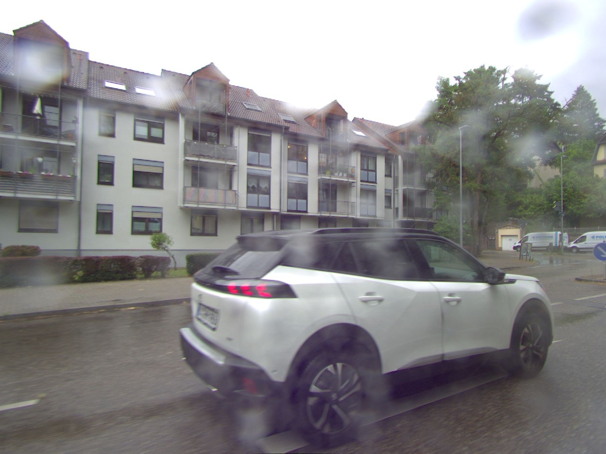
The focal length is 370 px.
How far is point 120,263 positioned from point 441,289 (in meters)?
12.5

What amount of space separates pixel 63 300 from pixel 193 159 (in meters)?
15.2

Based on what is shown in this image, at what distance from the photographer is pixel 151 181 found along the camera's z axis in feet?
73.9

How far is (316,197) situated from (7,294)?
2099 centimetres

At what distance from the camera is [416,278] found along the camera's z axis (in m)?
3.16

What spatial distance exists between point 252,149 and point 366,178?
10.4m

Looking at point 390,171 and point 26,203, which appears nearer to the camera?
point 26,203

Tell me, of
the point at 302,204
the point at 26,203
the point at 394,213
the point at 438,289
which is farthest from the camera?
the point at 394,213

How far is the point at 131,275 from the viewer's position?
1342 centimetres

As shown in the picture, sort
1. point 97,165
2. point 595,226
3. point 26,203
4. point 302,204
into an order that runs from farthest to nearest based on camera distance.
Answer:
point 595,226
point 302,204
point 97,165
point 26,203

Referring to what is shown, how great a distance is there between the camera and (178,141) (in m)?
22.1

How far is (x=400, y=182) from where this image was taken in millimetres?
32631

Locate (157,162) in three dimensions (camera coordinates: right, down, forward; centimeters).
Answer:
(-884, -375, 2252)

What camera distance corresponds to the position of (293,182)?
27.5m

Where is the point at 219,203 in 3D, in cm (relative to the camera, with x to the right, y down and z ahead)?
(-515, -136, 2283)

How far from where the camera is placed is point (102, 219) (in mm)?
21044

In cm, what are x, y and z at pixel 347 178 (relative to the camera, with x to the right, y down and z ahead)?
(348, -367, 2914)

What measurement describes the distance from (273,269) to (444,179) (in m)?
30.4

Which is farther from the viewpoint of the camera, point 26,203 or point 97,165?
point 97,165

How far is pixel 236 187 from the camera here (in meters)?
23.9

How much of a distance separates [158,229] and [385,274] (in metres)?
21.6

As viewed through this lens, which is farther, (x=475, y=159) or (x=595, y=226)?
(x=595, y=226)

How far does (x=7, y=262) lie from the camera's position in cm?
1123
